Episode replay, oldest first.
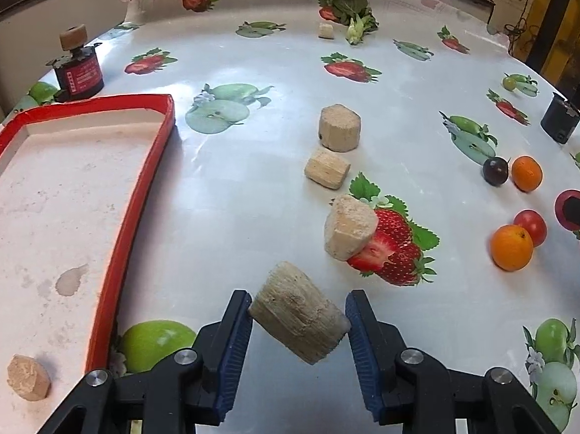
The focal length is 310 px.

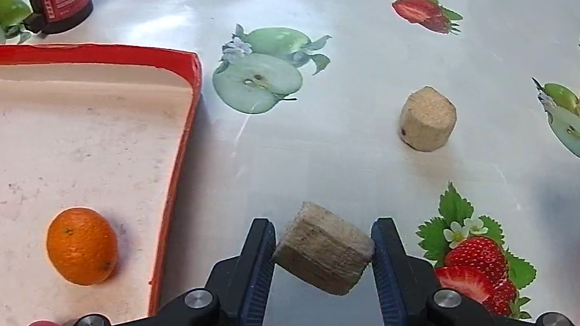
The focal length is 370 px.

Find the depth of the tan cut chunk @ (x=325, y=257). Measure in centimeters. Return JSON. {"estimate_cm": 10.5}
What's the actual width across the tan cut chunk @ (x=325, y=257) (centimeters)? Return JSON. {"estimate_cm": 2.7}
